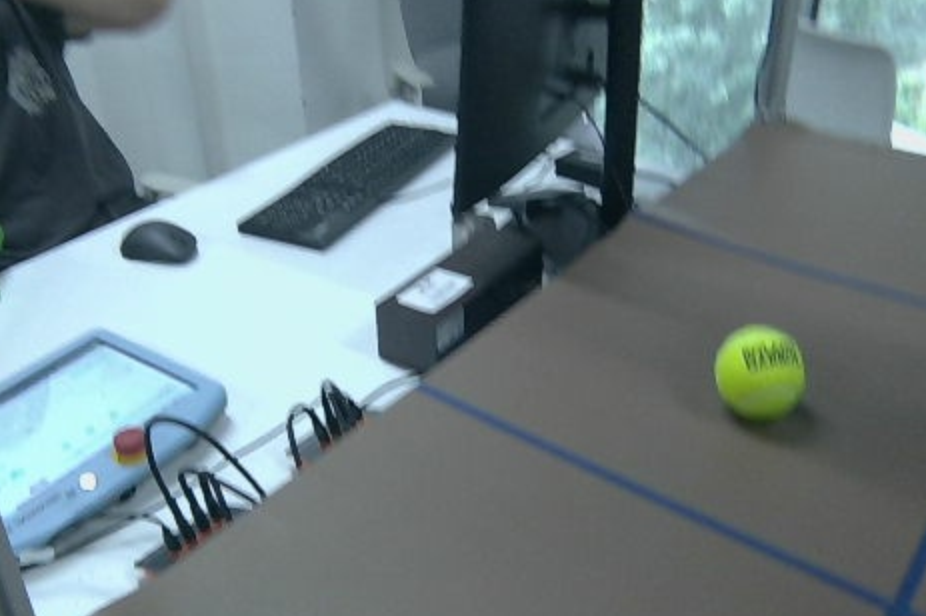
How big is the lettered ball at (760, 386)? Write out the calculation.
Actual size ≈ 7.7 cm
Edges: (760, 325), (760, 421)
Size in the image = 421 − 325 = 96 px
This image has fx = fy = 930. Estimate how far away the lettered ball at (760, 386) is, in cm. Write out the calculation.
Distance = focal length × actual size ÷ size in the image = 930 × 7.7 ÷ 96 = 74.6 cm
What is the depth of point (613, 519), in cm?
66.3
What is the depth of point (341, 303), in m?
1.136
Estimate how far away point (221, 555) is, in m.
0.643
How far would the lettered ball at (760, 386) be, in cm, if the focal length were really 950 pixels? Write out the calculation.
Distance = focal length × actual size ÷ size in the image = 950 × 7.7 ÷ 96 = 76.2 cm
